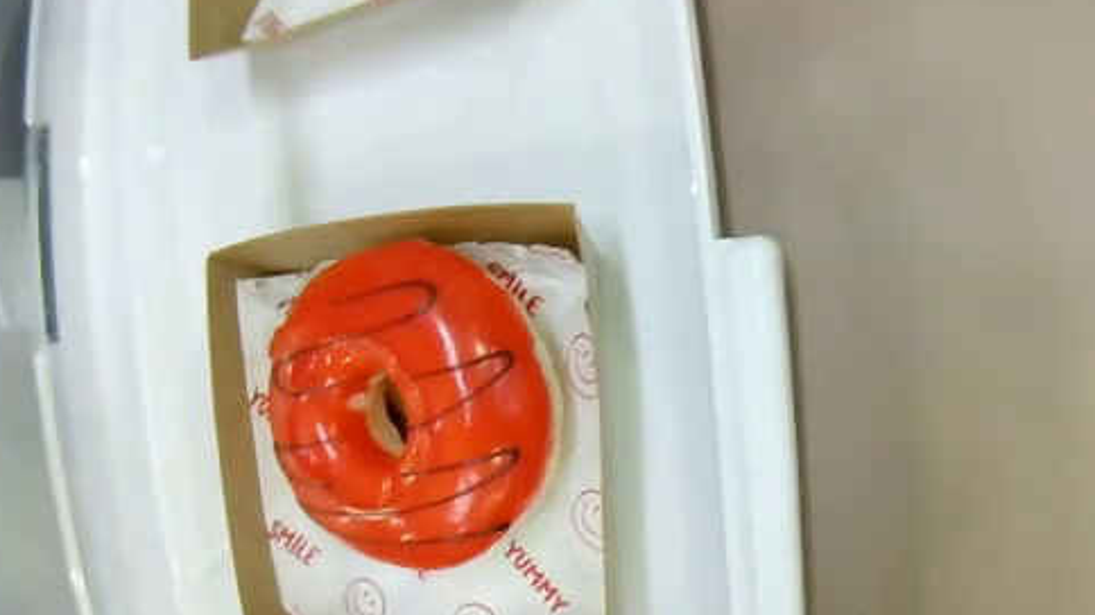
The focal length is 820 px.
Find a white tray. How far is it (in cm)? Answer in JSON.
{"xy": [544, 82], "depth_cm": 22.2}
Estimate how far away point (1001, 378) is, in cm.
19.1
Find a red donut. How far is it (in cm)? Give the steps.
Pixel: (412, 410)
Edge pixels: (338, 262), (482, 551)
Apparent span = √((482 - 338)² + (551 - 262)²) = 323 px
Real span ≈ 8.8 cm
Depth = focal length · real span / apparent span = 820 · 8.8 / 323 = 22.3 cm
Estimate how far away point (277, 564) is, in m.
0.268
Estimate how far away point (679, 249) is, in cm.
21.1
